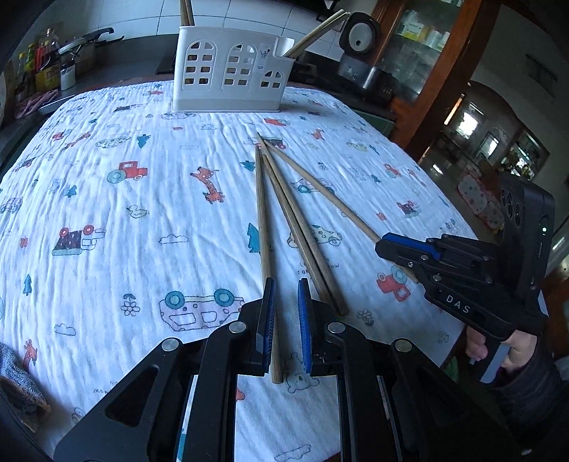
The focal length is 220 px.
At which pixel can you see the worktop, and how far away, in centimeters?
[107,199], 14.6 centimeters

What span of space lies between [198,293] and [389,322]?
0.145 m

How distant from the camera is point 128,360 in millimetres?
85

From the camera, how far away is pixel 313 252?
0.173 meters

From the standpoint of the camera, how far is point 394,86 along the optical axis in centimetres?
88.5

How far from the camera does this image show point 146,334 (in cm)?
10.0

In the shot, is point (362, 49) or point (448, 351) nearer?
point (448, 351)

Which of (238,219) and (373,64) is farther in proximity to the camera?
(373,64)

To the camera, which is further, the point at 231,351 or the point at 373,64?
the point at 373,64

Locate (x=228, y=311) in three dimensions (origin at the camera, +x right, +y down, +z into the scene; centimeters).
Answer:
(-3.7, 5.2, 12.8)

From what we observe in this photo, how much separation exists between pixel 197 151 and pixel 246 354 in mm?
217

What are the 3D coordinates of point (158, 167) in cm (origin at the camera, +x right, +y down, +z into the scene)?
(-13.0, -6.3, 18.8)

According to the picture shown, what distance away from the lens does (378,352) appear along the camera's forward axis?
66 mm

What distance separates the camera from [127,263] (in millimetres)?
123

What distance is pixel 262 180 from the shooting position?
21.6 centimetres

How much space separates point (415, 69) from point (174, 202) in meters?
1.364

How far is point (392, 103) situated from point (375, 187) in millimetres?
1066

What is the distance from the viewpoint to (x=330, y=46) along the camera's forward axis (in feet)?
3.211
